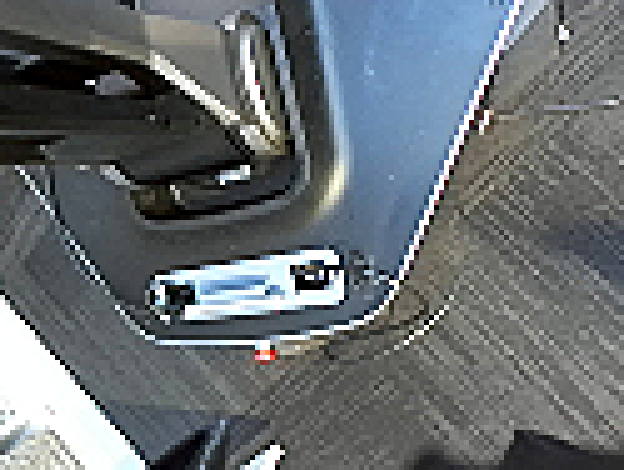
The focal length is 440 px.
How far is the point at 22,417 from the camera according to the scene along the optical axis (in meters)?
0.912

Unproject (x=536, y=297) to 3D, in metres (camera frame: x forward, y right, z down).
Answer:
(0.651, 0.328, 0.092)

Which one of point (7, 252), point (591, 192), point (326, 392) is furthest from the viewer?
point (7, 252)

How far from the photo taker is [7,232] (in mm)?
939

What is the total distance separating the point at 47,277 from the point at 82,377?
24.1cm

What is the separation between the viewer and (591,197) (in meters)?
0.618

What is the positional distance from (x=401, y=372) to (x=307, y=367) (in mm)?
165

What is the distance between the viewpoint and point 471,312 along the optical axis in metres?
0.680

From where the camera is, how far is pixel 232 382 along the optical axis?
82.8 cm

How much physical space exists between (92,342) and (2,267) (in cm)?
28.5

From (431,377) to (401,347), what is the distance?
0.216ft

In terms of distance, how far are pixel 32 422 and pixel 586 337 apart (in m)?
1.073

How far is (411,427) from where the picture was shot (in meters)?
0.732

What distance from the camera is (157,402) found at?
0.905 metres

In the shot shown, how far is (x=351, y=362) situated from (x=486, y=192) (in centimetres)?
35.2

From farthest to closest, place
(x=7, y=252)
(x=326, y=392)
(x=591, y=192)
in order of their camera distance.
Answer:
(x=7, y=252) → (x=326, y=392) → (x=591, y=192)

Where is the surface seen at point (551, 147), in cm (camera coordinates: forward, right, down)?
(62.4, 33.4, -12.2)

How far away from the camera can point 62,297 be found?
0.927 meters

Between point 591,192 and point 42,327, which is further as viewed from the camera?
point 42,327

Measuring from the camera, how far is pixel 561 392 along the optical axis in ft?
2.150

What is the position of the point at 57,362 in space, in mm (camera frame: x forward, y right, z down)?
(999, -603, 302)

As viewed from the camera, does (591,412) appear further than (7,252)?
No

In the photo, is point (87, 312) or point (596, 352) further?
point (87, 312)
